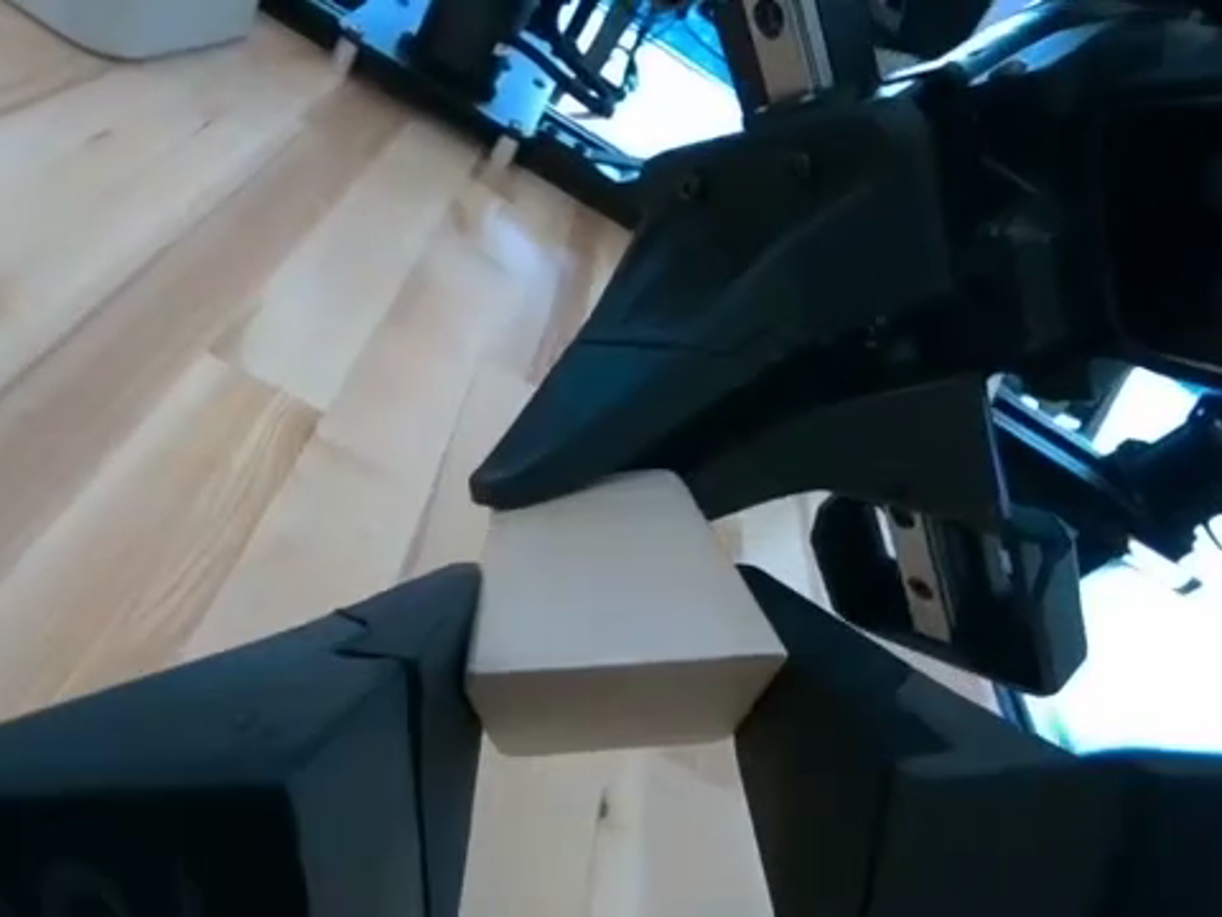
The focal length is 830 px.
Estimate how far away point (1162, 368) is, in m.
0.135
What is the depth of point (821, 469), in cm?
14.1
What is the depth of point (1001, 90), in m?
0.128
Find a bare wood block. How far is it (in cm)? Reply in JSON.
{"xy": [625, 650], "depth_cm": 8.0}
